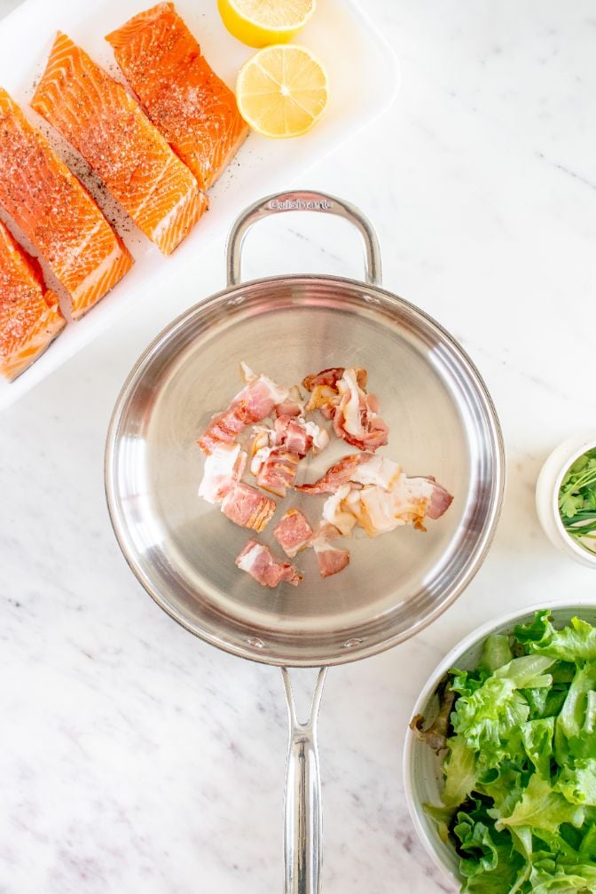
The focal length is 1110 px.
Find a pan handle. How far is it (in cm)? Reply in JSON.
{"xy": [303, 206], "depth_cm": 76.7}
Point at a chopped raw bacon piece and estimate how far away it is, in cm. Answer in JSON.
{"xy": [386, 505], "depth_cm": 82.4}
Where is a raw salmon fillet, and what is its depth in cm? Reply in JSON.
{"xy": [119, 144], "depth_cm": 81.8}
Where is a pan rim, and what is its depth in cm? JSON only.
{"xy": [475, 552], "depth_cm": 79.8}
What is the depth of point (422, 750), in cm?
81.0
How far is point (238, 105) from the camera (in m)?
0.808
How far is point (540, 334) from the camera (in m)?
0.846
